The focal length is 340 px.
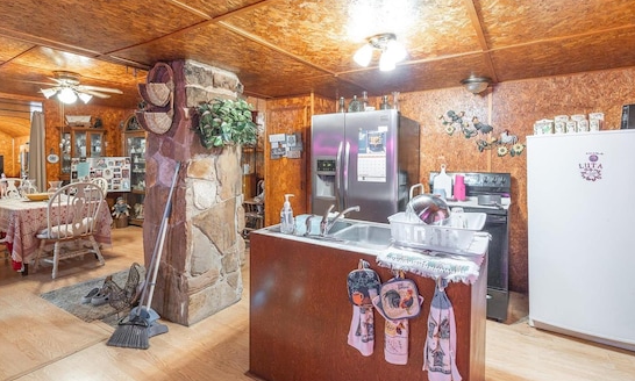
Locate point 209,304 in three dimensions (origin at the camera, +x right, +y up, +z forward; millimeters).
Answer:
(-858, -918, 2759)

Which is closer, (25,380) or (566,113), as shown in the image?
(25,380)

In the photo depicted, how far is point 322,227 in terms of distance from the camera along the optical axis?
5.96 feet

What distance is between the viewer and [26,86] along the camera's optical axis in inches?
162

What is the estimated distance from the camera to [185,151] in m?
2.56

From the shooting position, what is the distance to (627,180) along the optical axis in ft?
6.95

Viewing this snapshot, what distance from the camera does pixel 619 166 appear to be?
2135 mm

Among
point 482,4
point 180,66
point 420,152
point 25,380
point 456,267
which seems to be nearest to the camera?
point 456,267

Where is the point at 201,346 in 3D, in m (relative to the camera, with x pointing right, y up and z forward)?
(-0.77, -1.05, 2.32)

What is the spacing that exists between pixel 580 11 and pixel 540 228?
1.48 metres

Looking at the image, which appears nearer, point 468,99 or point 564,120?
point 564,120

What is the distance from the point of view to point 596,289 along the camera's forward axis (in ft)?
7.32

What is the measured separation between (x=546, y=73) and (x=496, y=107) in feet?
1.58

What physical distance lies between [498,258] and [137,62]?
3209 millimetres

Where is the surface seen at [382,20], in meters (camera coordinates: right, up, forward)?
(0.35, 0.93, 1.81)

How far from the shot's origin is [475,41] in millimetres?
2089

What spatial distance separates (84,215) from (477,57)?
4244 millimetres

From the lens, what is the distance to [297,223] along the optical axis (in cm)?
203

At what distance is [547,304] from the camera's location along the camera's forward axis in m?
2.43

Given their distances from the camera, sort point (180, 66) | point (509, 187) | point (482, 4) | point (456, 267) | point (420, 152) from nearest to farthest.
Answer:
point (456, 267) → point (482, 4) → point (180, 66) → point (509, 187) → point (420, 152)

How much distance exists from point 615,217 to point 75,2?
337cm

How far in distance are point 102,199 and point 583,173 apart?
4604 millimetres
